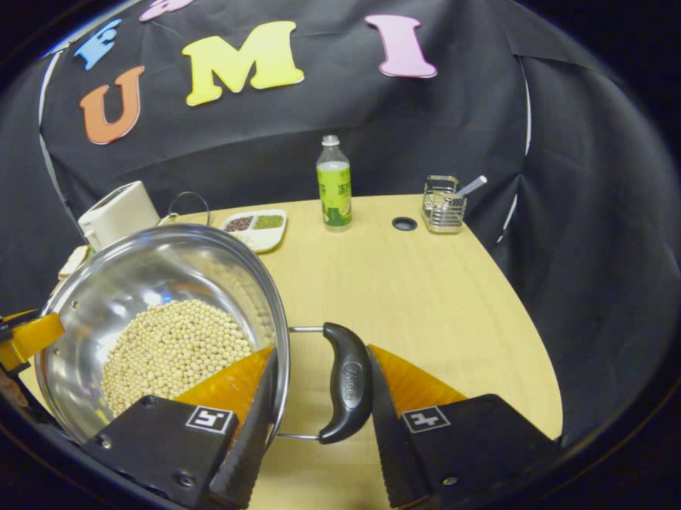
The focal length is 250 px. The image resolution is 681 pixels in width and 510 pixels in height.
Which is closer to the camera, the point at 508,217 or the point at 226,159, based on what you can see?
the point at 226,159

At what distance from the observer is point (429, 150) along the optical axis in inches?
26.18

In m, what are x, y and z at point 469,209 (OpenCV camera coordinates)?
(0.457, -0.177, 0.781)

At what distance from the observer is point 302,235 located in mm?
516

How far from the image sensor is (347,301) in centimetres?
36.5

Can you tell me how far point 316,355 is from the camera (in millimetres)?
287

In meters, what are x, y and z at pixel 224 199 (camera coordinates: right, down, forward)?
(-0.379, -0.209, 0.741)

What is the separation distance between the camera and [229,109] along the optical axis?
0.55m

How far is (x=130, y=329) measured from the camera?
0.18 m

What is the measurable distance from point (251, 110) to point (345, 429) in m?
0.78

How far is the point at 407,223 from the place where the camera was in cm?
52.5

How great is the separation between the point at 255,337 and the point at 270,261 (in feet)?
0.94

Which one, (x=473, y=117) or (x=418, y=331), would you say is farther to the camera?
(x=473, y=117)

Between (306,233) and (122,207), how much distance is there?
487 millimetres

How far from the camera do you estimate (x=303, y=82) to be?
0.53 metres

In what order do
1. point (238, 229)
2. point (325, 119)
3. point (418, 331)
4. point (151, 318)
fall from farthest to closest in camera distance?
point (325, 119)
point (238, 229)
point (418, 331)
point (151, 318)

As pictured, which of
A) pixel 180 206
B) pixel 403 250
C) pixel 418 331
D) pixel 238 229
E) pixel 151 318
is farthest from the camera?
pixel 180 206

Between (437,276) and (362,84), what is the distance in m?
0.60

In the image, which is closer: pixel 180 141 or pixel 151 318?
pixel 151 318

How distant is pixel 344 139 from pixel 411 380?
706mm

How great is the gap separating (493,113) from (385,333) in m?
0.79

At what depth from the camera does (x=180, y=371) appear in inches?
6.11

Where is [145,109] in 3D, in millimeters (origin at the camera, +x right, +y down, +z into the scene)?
(-602, -534, 465)
